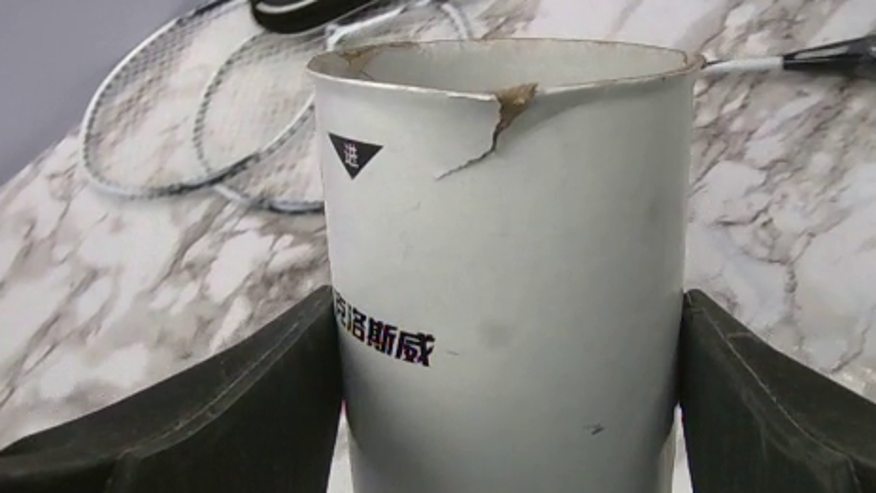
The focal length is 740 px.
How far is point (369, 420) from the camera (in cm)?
12.3
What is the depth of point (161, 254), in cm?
54.2
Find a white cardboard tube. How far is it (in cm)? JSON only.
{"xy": [506, 176], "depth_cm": 10.1}
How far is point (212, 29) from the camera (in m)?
0.64
